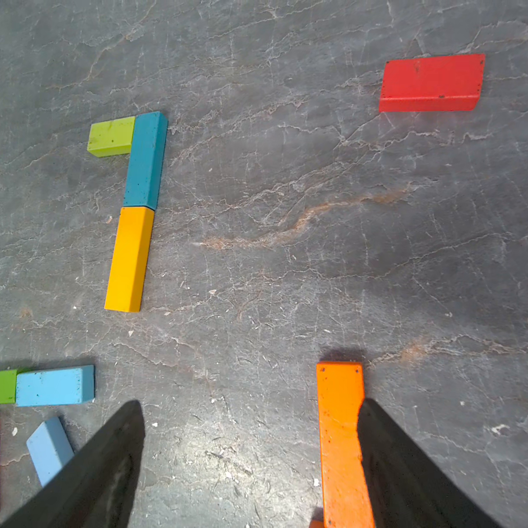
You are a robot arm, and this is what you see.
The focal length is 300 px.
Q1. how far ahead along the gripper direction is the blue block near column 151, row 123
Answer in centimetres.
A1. 24.8 cm

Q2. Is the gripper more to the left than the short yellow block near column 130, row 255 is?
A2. no

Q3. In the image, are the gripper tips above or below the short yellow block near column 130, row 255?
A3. below

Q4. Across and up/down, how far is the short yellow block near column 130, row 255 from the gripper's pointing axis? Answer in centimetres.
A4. left: 11.2 cm and down: 3.3 cm

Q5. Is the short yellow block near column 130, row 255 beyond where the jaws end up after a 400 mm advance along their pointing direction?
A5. no

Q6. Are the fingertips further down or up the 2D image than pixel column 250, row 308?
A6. down

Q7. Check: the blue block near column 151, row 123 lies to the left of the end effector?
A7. yes

